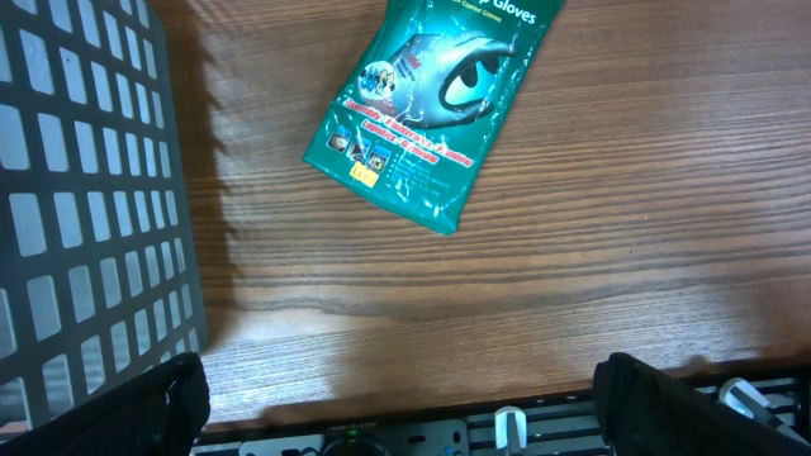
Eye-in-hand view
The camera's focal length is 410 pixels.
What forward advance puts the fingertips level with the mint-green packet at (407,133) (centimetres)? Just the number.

26.4

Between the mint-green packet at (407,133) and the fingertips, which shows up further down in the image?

the fingertips

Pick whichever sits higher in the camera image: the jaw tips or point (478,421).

the jaw tips

